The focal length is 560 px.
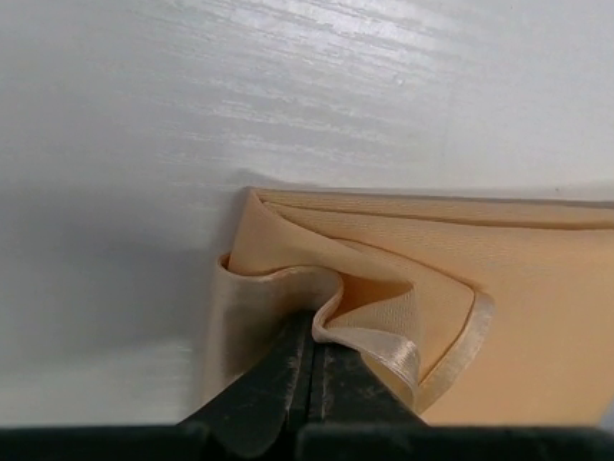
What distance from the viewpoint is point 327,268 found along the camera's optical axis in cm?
14.1

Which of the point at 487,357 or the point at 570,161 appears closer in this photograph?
the point at 570,161

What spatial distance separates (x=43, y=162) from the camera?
0.113 m

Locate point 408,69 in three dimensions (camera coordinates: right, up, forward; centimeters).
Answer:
(2.4, 3.9, 13.5)

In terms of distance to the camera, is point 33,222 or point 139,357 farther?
point 139,357

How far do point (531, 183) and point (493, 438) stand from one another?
15.0 centimetres

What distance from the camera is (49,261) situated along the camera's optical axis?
0.402 ft

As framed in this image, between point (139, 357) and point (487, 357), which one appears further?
point (487, 357)

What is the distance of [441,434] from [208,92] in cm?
10.0

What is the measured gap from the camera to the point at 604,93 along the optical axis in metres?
0.163

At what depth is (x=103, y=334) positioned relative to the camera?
13.5 centimetres

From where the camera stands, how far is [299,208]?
13.6 centimetres

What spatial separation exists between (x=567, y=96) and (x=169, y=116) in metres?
0.112

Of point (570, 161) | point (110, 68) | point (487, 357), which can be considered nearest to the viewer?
point (110, 68)

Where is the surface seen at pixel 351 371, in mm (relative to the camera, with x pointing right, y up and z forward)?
(8, -25, 99)

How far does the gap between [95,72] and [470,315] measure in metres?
0.130

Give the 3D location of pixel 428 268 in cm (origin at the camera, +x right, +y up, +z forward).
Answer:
(3.5, -1.1, 16.1)

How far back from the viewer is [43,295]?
12.5 cm

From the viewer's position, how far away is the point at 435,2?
0.427 feet

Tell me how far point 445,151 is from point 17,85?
100 millimetres

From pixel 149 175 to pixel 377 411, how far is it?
0.236 ft

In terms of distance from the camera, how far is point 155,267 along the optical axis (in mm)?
132

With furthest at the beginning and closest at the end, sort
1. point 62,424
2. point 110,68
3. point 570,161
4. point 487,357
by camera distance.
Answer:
point 487,357, point 570,161, point 62,424, point 110,68
